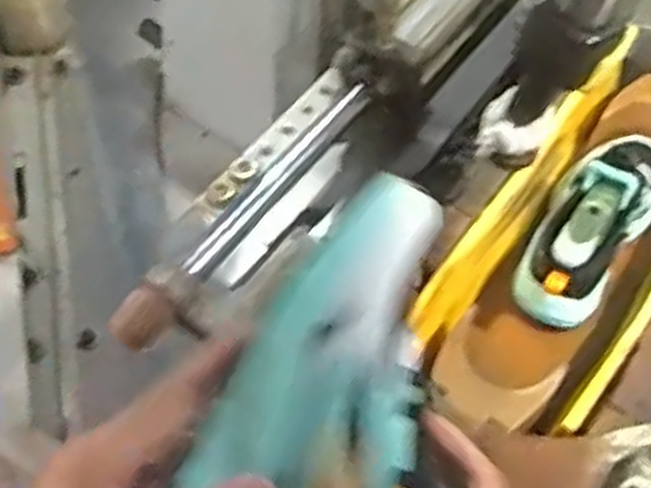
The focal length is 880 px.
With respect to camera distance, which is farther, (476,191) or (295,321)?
(476,191)

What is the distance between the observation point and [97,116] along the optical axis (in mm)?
1116

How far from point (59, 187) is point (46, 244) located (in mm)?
92

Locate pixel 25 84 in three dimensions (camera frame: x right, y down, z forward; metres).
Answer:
(-0.382, -0.204, 1.139)

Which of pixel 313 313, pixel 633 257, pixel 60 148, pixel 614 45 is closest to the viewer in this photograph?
pixel 313 313

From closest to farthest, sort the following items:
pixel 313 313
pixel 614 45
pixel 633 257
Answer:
pixel 313 313 < pixel 614 45 < pixel 633 257

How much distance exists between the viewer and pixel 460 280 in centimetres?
72.5

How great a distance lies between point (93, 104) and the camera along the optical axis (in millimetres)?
1125

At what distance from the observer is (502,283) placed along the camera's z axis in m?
0.788

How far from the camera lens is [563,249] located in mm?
698

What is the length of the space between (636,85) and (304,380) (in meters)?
0.626

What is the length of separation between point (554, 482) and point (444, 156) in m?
0.306

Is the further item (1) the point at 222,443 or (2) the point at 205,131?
(2) the point at 205,131

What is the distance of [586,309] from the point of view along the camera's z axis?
0.750 metres

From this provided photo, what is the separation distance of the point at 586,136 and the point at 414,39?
0.215 metres

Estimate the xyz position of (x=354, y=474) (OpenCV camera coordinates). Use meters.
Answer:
(0.012, 0.094, 0.356)

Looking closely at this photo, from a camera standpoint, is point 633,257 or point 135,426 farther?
point 633,257

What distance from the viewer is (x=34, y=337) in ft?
3.044

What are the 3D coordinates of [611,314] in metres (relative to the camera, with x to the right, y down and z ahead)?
(0.258, 0.064, 0.781)

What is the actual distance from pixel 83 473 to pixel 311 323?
0.107 metres

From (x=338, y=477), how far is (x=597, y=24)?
338 millimetres

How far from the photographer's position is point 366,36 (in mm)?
718

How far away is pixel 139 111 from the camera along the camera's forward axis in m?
1.116
